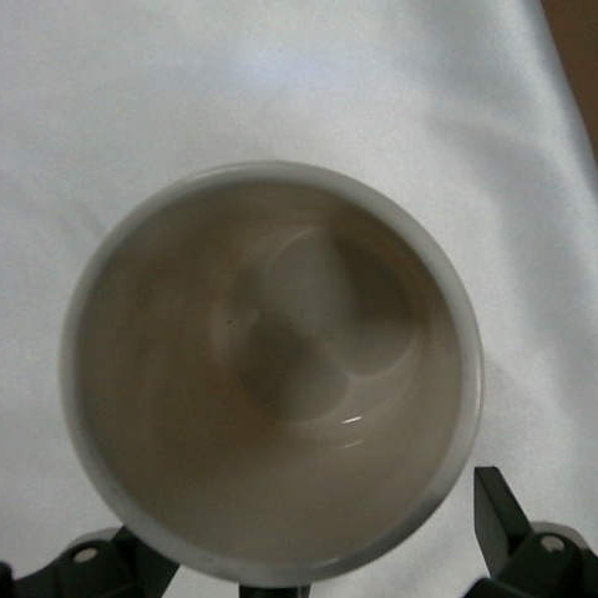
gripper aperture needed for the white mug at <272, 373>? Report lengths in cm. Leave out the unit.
9.7
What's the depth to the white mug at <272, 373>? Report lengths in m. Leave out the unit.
0.180
